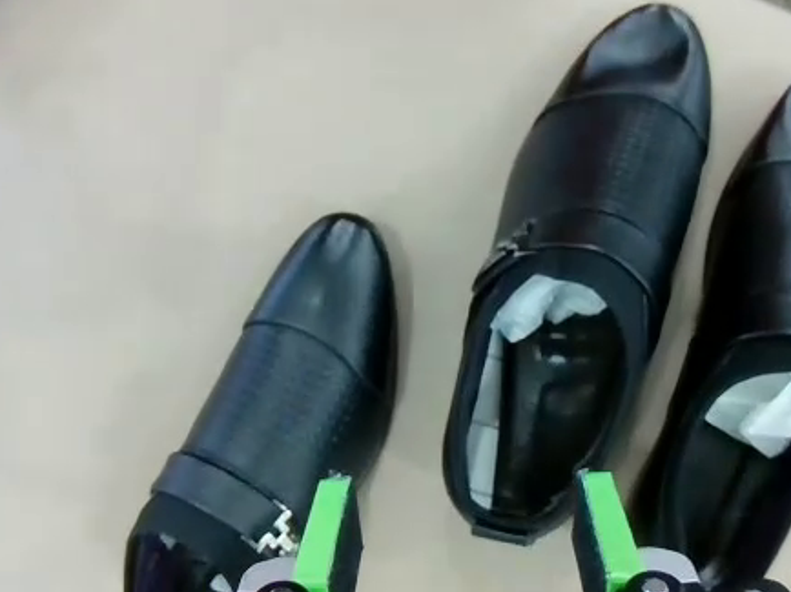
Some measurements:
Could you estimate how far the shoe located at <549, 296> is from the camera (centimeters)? 26.4
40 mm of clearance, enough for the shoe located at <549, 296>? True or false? False.
